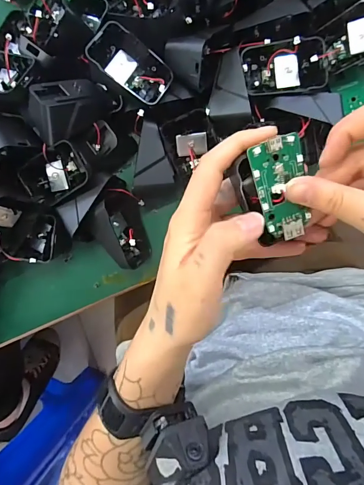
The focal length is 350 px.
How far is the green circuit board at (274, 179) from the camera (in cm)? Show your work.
Edges: (271, 138), (291, 240)
Real span: about 6.3 cm
Span in pixels = sqrt((291 - 271)^2 + (240 - 138)^2) = 104 px
Distance from the camera = focal length * real span / span in pixels = 350 * 6.3 / 104 = 21.2 cm
